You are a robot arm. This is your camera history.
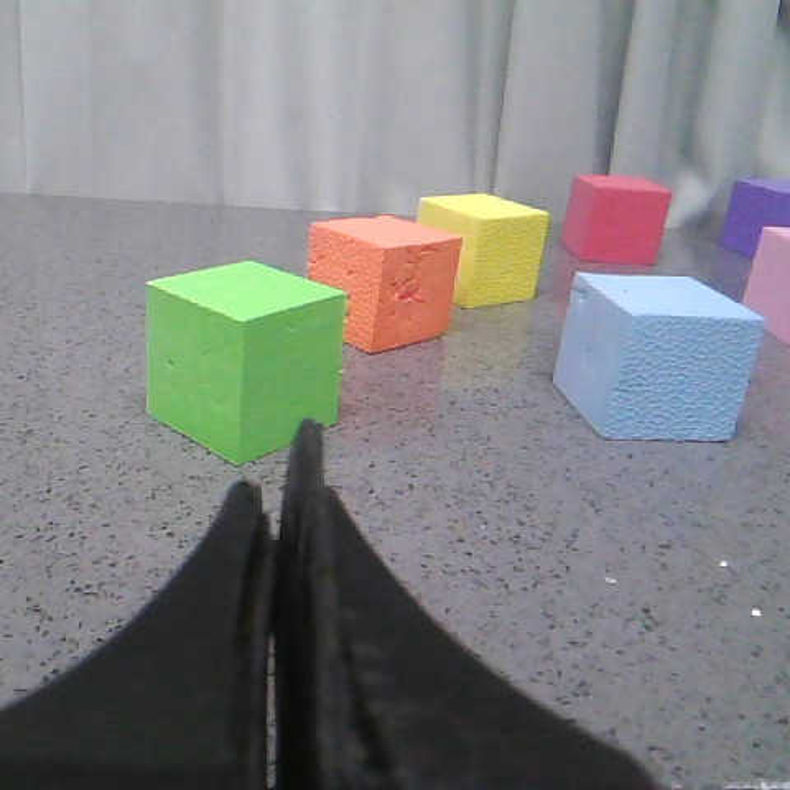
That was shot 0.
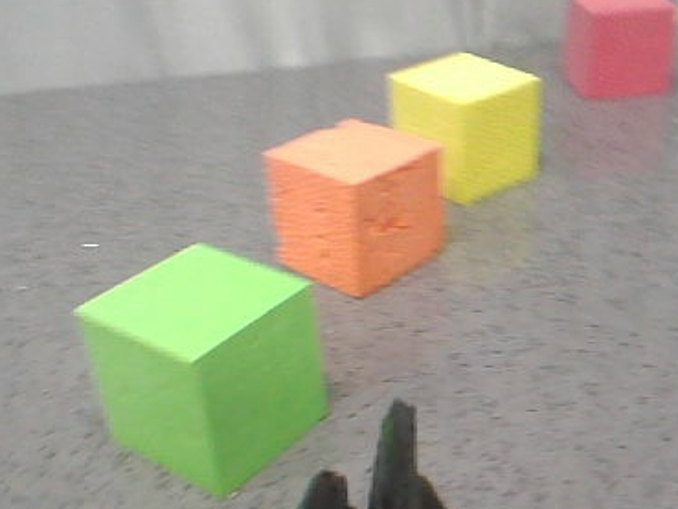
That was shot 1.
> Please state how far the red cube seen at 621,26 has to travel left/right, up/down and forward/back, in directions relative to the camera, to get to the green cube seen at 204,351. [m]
left: 0.221 m, down: 0.214 m and back: 0.320 m
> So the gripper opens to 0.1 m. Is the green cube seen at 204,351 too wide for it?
no
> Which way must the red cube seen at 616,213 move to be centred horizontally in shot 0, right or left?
left
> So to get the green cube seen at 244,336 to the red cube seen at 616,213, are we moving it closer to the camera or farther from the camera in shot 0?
farther
